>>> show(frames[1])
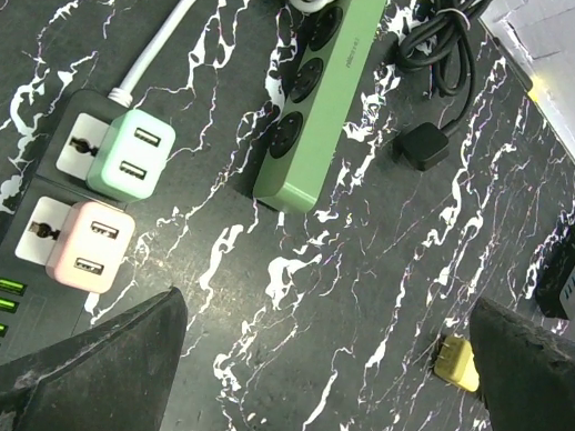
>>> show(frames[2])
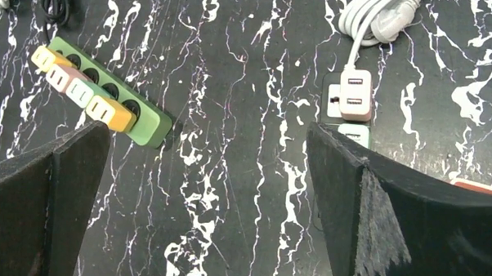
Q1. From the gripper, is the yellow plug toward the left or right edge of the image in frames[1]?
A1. right

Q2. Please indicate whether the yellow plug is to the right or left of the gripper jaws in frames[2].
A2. left

